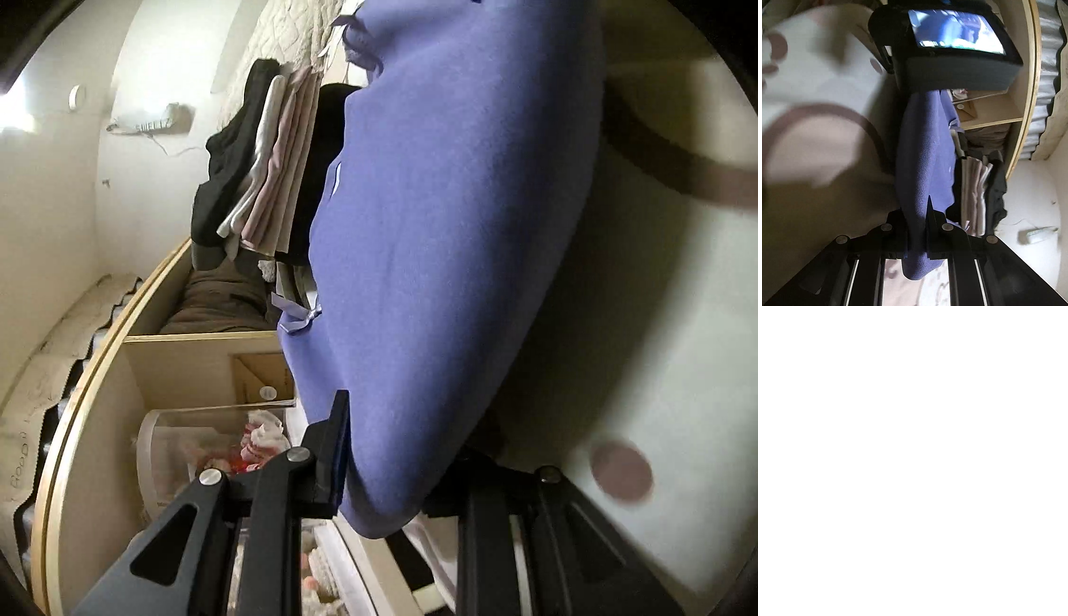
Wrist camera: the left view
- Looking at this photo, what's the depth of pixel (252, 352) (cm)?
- 34.3 cm
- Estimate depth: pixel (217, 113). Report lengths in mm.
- 846 mm
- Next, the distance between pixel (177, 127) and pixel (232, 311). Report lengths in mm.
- 1096 mm
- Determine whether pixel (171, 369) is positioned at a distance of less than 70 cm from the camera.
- yes
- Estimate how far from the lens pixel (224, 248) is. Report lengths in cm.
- 31.5 cm
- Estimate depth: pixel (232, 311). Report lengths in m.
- 0.407 m
